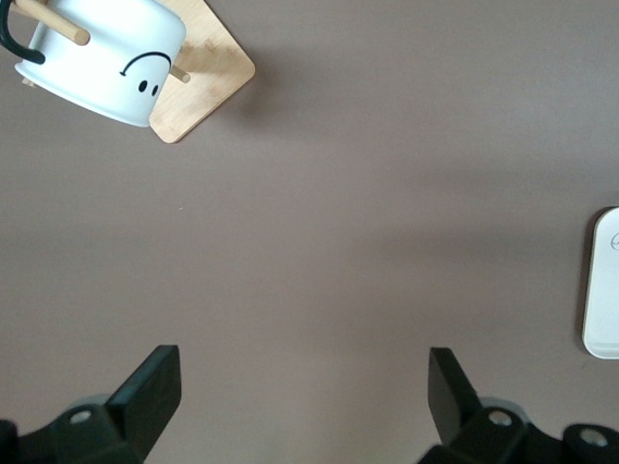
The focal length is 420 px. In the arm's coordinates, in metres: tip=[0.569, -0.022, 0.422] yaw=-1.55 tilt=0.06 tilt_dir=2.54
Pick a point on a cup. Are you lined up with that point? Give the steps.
Cup: at (113, 75)
Where the gripper would land: (336, 212)
Offset right in the picture ≈ -0.141 m
Offset up in the picture ≈ 0.140 m
Picture right, in the arm's axes = (cos(yaw), sin(yaw)) = (cos(-1.55), sin(-1.55)) = (0.021, -1.000)
Picture up, in the arm's axes = (-sin(yaw), cos(yaw)) = (1.000, 0.021)
Move = offset right × picture right + offset up × picture up = -0.141 × (0.021, -1.000) + 0.140 × (1.000, 0.021) = (0.137, 0.144) m
Target = tip + move = (0.569, -0.022) + (0.137, 0.144) = (0.706, 0.122) m
Length of the move = √(0.137² + 0.144²) = 0.199 m
Lined up (within 0.02 m)? 0.199 ≥ 0.02, so no
